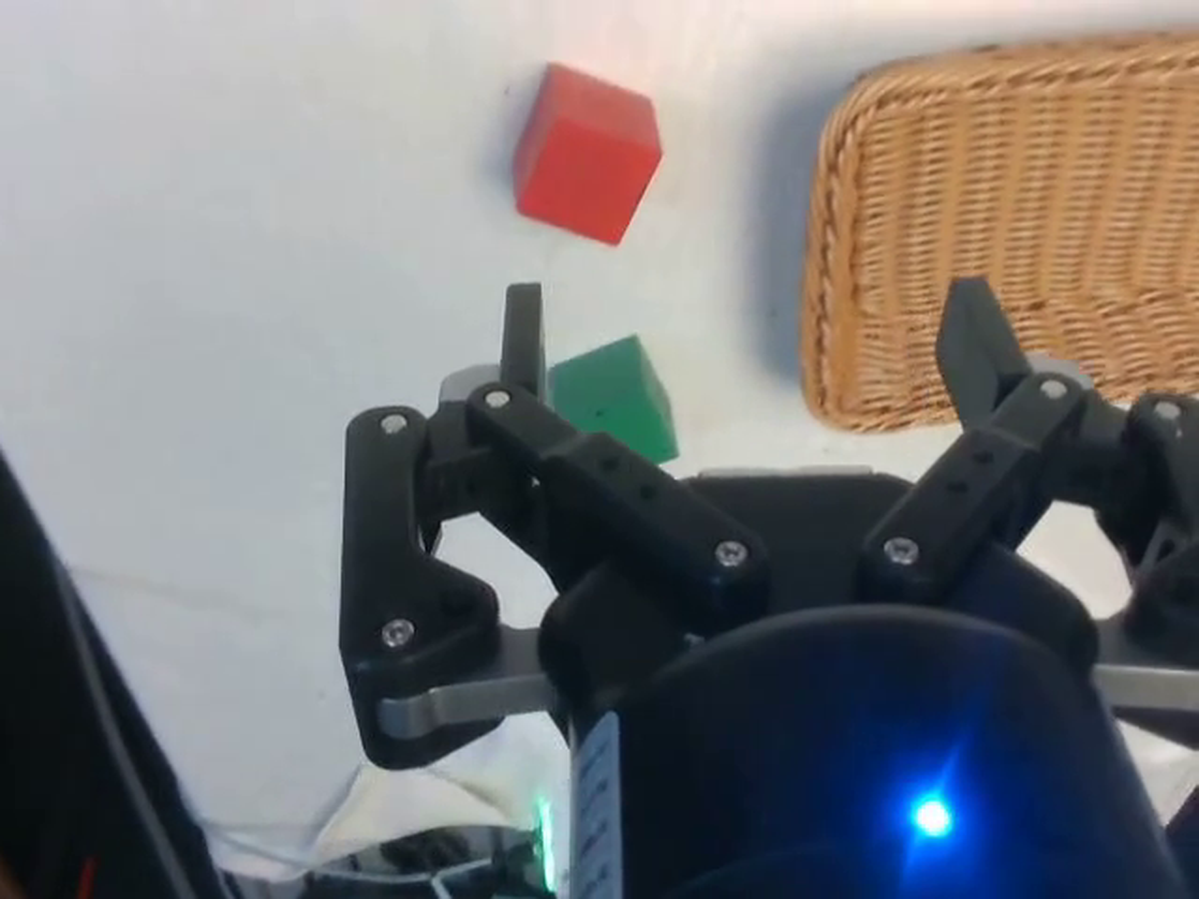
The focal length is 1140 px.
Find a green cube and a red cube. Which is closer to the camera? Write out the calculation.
Green cube: at (615, 399), depth ≈ 57.0 cm
Red cube: at (585, 154), depth ≈ 47.1 cm
Comparison: 47.1 < 57.0
Closer: red cube
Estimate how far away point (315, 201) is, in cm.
53.4
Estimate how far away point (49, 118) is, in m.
0.50
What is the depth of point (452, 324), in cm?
58.6
